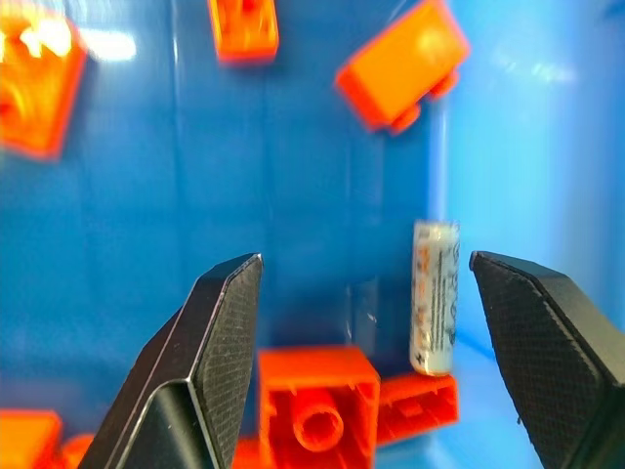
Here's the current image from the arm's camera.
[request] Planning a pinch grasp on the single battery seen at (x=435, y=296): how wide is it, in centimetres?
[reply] 1.4 centimetres
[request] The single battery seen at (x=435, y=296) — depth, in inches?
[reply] 4.8 inches
